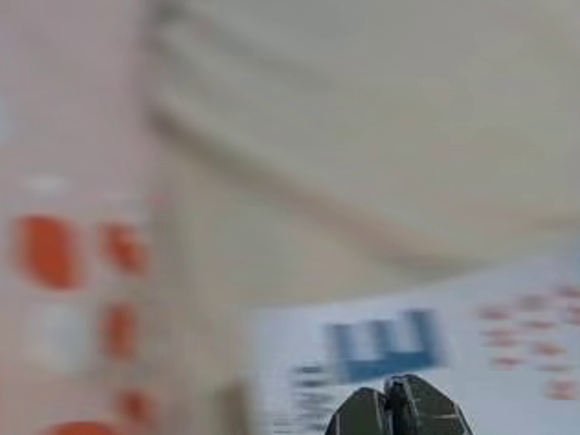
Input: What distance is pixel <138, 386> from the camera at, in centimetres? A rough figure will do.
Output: 27
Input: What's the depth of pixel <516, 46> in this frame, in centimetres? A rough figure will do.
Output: 46
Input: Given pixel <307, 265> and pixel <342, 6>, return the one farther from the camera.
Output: pixel <342, 6>
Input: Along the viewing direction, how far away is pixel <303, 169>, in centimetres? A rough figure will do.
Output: 42
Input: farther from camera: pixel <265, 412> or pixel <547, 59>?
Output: pixel <547, 59>
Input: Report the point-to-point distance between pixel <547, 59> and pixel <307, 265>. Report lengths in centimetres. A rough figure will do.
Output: 20
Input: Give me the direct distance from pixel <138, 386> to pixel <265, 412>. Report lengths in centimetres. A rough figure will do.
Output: 5
